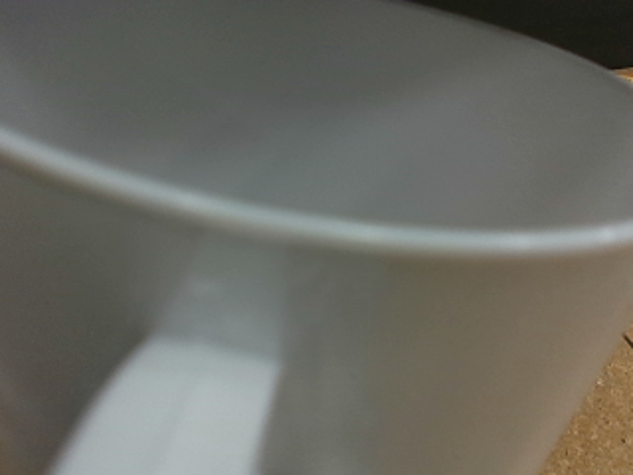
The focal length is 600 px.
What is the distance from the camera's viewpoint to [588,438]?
252 millimetres

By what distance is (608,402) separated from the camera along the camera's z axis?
27.0 centimetres

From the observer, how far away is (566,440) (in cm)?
25.0

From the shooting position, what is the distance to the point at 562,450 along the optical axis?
0.245 meters
